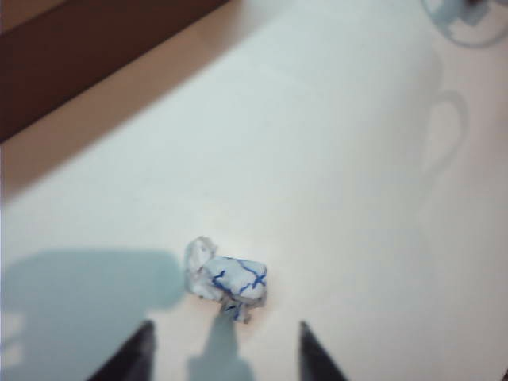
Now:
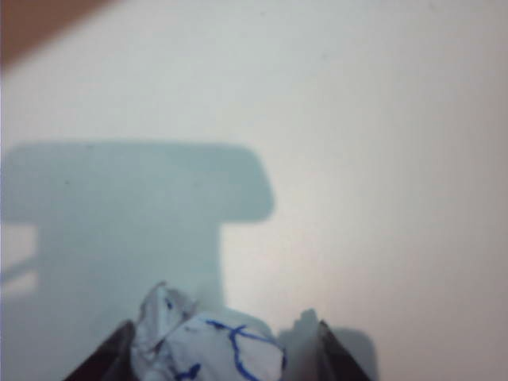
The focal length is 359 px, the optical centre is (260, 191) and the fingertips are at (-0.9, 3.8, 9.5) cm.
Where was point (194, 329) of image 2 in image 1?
[217, 260]
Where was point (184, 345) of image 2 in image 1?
[214, 266]
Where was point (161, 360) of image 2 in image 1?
[202, 277]
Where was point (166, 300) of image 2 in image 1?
[201, 247]
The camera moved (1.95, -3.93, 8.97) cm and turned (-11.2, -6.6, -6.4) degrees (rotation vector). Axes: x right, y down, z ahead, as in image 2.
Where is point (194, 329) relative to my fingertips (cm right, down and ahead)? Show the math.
Same point in image 1: (217, 260)
Lens distortion: small
Without the rotation = (217, 260) rotated by (11.2, 6.6, 6.4) degrees = (256, 186)
Disparity in y = 186 − 329 = -143 px
Pixels from centre = 186 − 191 = -5 px
Depth = (focal length × move down − pixels from centre × move ahead) ÷ disparity = (359 × (-3.93) − (-5) × 8.97) ÷ (-143) = (-1410.87 − (-44.85)) ÷ (-143) = -1366.02 ÷ (-143) = 9.6 cm
Right of the camera = (x − centre x) × depth ÷ focal length = (194 − 260) × 9.6 ÷ 359 = -1.8 cm
Down from the camera = (y − centre y) × depth ÷ focal length = (329 − 191) × 9.6 ÷ 359 = 3.7 cm
From the fingertips = (right, down, depth) − fingertips = (-1.8, 3.7, 9.6) − (-0.9, 3.8, 9.5) = (-0.9, -0.1, 0.1) cm
Between the fingers? yes
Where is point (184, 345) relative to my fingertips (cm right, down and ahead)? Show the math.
Same point in image 1: (214, 266)
Lens distortion: small
Without the rotation = (214, 266) rotated by (11.2, 6.6, 6.4) degrees = (252, 191)
Disparity in y = 191 − 345 = -154 px
Pixels from centre = 191 − 191 = 0 px
Depth = (focal length × move down − pixels from centre × move ahead) ÷ disparity = (359 × (-3.93) − 0 × 8.97) ÷ (-154) = (-1410.87 − 0) ÷ (-154) = -1410.87 ÷ (-154) = 9.2 cm
Right of the camera = (x − centre x) × depth ÷ focal length = (184 − 260) × 9.2 ÷ 359 = -1.9 cm
Down from the camera = (y − centre y) × depth ÷ focal length = (345 − 191) × 9.2 ÷ 359 = 3.9 cm
From the fingertips = (right, down, depth) − fingertips = (-1.9, 3.9, 9.2) − (-0.9, 3.8, 9.5) = (-1.0, 0.1, -0.3) cm
Between the fingers? yes
